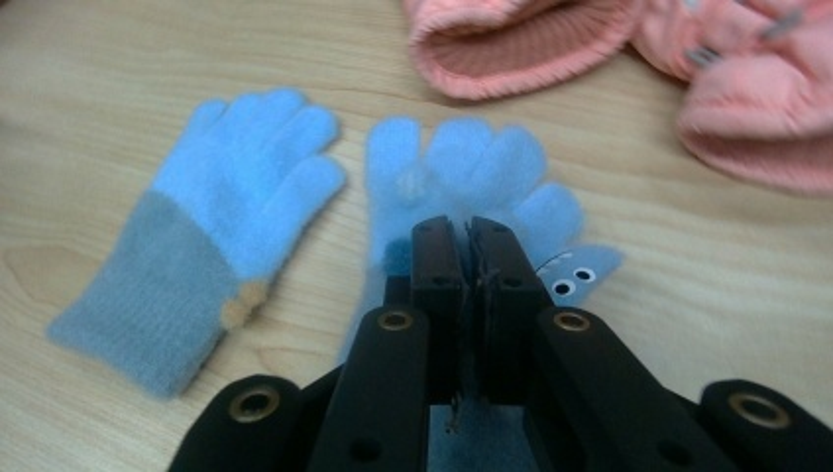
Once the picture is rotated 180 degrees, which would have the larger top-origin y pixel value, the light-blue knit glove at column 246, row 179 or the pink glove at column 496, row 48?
The pink glove

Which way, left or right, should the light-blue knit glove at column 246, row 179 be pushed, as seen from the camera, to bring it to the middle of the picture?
Right

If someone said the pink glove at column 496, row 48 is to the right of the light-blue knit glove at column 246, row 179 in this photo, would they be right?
Yes

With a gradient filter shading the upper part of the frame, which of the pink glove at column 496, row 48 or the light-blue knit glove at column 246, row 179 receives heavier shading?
The pink glove

